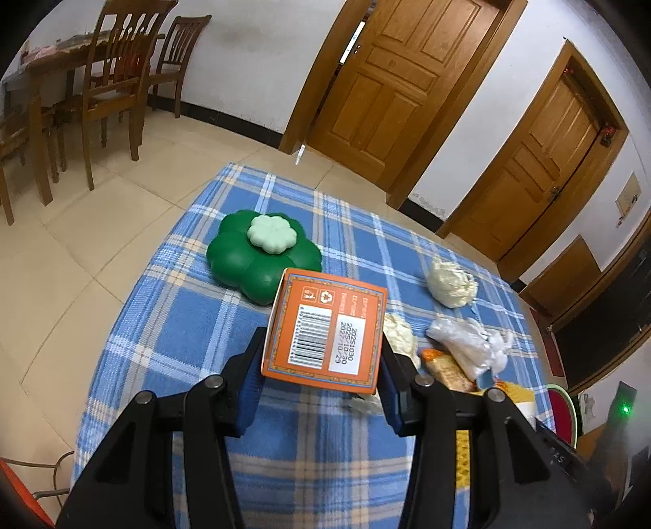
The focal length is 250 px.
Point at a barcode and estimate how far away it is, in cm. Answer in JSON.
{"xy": [310, 329], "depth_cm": 9.2}
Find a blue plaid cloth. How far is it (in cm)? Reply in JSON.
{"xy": [310, 463], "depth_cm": 12.1}
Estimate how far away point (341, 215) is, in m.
0.310
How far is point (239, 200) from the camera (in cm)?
25.4
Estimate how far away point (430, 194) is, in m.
1.595
